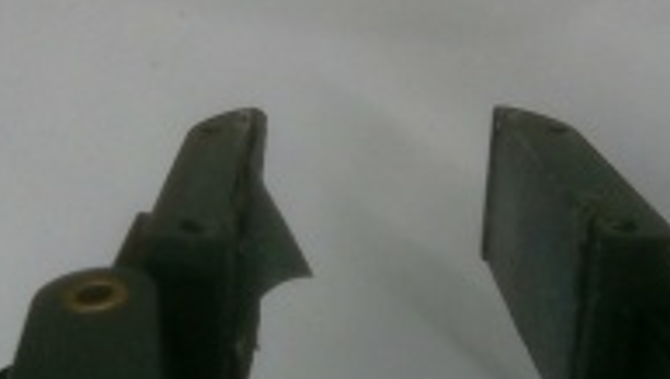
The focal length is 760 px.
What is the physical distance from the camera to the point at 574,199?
78 mm

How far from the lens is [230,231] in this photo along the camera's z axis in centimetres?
7.7

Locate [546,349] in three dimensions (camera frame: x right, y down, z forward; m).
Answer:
(0.023, 0.017, 0.084)

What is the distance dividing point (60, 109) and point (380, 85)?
0.069 meters

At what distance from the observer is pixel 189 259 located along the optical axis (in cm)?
7.3

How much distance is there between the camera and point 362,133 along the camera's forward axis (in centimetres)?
15.3

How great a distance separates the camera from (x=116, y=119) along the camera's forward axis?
15.8cm

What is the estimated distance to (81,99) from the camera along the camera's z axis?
16.0 centimetres

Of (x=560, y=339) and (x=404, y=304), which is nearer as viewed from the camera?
(x=560, y=339)

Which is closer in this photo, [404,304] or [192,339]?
[192,339]

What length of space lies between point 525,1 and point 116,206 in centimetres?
9.6

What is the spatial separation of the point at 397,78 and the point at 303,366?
0.060 metres

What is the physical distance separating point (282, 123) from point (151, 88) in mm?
30

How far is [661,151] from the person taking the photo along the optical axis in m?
0.148

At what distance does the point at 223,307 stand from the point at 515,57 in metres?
0.103

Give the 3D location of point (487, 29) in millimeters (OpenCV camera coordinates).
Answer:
(32, -34, 159)

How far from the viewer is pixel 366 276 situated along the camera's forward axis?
0.144m

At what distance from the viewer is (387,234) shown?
0.147 meters

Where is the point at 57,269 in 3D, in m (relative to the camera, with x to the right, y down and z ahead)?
(-0.055, 0.016, 0.149)

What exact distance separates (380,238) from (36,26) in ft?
0.301
